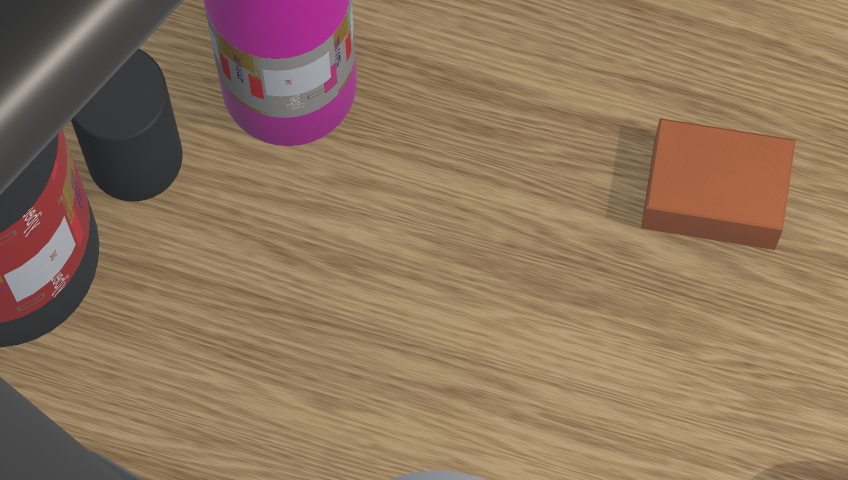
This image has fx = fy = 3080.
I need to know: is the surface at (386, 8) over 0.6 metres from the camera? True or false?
True.
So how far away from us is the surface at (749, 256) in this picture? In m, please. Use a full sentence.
The distance from the camera to the surface at (749, 256) is 1.34 metres.
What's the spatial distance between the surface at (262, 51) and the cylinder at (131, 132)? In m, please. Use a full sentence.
The straight-line distance between the surface at (262, 51) and the cylinder at (131, 132) is 0.07 metres.
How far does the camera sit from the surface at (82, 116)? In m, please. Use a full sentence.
By my estimate, the surface at (82, 116) is 1.26 metres from the camera.
